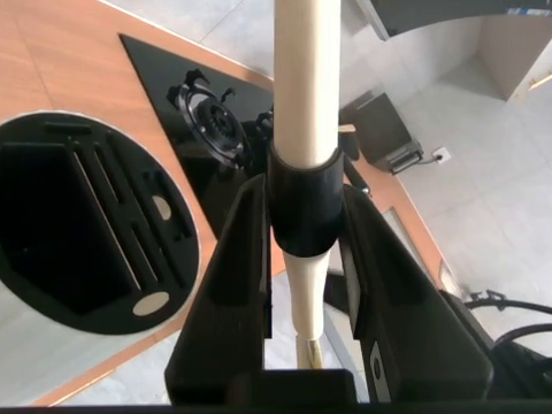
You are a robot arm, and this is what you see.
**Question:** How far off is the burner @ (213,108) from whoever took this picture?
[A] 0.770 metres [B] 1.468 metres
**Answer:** [A]

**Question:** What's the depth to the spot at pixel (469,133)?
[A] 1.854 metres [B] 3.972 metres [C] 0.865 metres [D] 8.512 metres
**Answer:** [A]

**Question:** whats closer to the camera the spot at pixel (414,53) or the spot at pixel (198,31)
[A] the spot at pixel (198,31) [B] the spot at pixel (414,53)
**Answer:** [A]

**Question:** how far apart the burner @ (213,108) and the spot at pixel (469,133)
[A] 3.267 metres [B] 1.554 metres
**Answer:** [B]

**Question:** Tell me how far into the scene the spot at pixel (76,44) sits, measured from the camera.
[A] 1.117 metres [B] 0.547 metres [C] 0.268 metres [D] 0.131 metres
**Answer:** [B]

